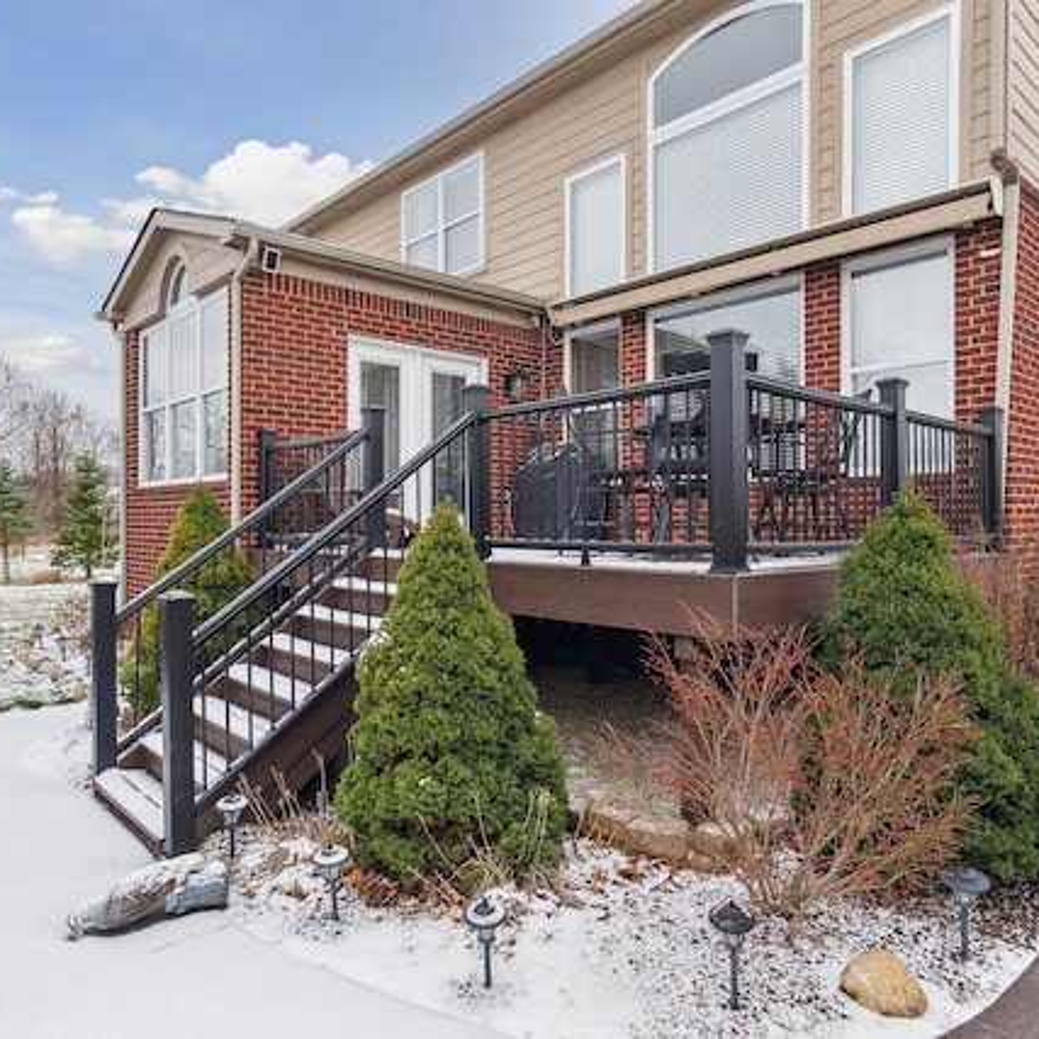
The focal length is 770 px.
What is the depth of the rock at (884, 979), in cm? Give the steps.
Edges: (849, 960), (925, 1012)
Real span ≈ 30.5 cm
Span in the image = sqrt((925 - 849)^2 + (1012 - 960)^2) = 92 px
Depth = focal length * real span / span in the image = 770 * 30.5 / 92 = 255.3 cm
